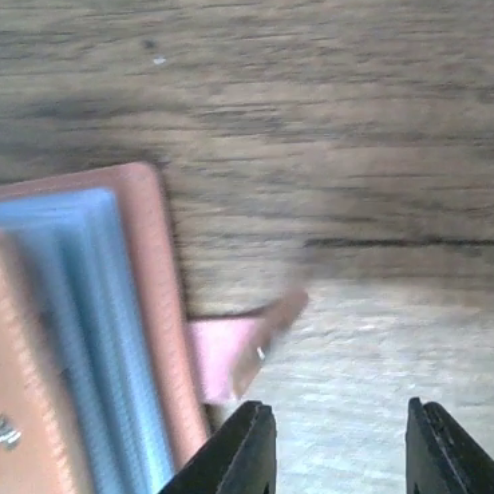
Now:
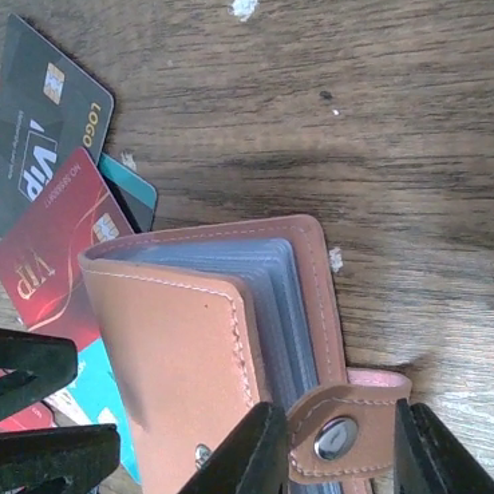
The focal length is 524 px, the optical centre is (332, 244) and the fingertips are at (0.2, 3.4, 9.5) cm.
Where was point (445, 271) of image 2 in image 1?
[266, 213]
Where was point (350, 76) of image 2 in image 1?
[172, 27]
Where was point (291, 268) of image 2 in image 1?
[111, 219]
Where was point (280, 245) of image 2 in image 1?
[98, 197]
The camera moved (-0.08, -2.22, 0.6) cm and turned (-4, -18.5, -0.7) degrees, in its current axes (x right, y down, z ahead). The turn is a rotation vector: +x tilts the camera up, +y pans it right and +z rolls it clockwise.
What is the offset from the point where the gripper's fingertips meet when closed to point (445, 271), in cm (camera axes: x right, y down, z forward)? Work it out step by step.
Same point in image 1: (266, 213)
Lens distortion: small
Corrected for the turn = (266, 213) rotated by (4, 18.5, 0.7) degrees = (438, 175)
Parallax in y = 175 − 271 = -96 px
Pixels from centre = 175 − 244 = -69 px
Depth = (focal length × move down − pixels from centre × move ahead) / parallax = (524 × (-2.22) − (-69) × 0.6) / (-96) = (-1163.28 − (-41.4)) / (-96) = -1121.88 / (-96) = 11.7 cm
Right of the camera = (x − centre x) × depth / focal length = (445 − 332) × 11.7 / 524 = 2.5 cm
Down from the camera = (y − centre y) × depth / focal length = (271 − 244) × 11.7 / 524 = 0.6 cm
Offset = (right, down, depth) − fingertips = (2.5, 0.6, 11.7) − (0.2, 3.4, 9.5) = (2.3, -2.8, 2.2) cm
Would the fingertips close on that exact spot? no
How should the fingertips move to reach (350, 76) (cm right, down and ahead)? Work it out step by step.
Same point in image 1: (172, 27)
Lens distortion: small
Corrected for the turn = (172, 27) rotated by (4, 18.5, 0.7) degrees = (347, -8)
Parallax in y = -8 − 76 = -84 px
Pixels from centre = -8 − 244 = -252 px
Depth = (focal length × move down − pixels from centre × move ahead) / parallax = (524 × (-2.22) − (-252) × 0.6) / (-84) = (-1163.28 − (-151.2)) / (-84) = -1012.08 / (-84) = 12.0 cm
Right of the camera = (x − centre x) × depth / focal length = (350 − 332) × 12.0 / 524 = 0.4 cm
Down from the camera = (y − centre y) × depth / focal length = (76 − 244) × 12.0 / 524 = -3.8 cm
Offset = (right, down, depth) − fingertips = (0.4, -3.8, 12.0) − (0.2, 3.4, 9.5) = (0.2, -7.2, 2.5) cm
Would the fingertips close on that exact spot? no
